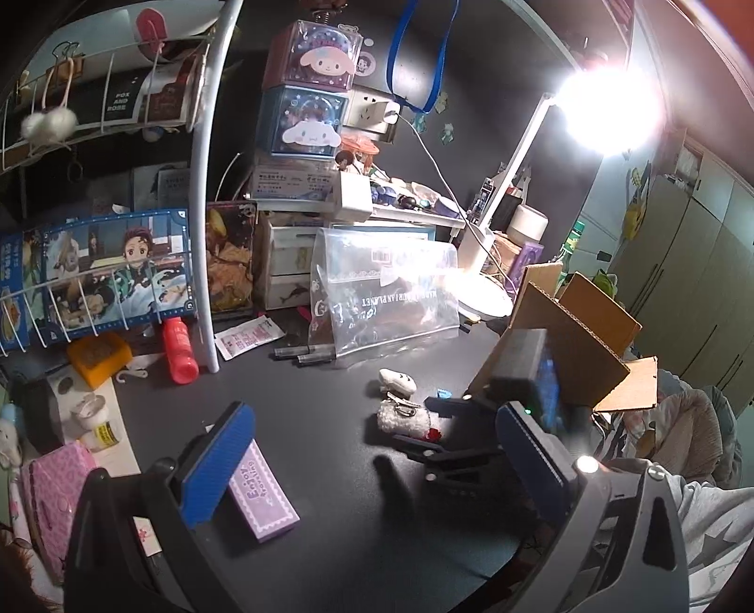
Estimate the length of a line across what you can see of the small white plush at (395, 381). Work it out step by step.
Actual span ~ 4.8 cm
Edge pixels: (378, 374), (416, 391)
Span in pixels = sqrt((416 - 378)**2 + (391 - 374)**2) = 42 px
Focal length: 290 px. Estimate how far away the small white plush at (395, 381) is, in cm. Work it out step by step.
Distance = focal length * actual span / span in pixels = 290 * 4.8 / 42 = 33.1 cm
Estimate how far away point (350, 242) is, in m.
0.335
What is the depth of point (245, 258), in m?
0.323
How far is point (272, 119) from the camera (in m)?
0.255
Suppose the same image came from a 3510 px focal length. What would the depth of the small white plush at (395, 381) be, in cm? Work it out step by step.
Distance = focal length * actual span / span in pixels = 3510 * 4.8 / 42 = 401.1 cm
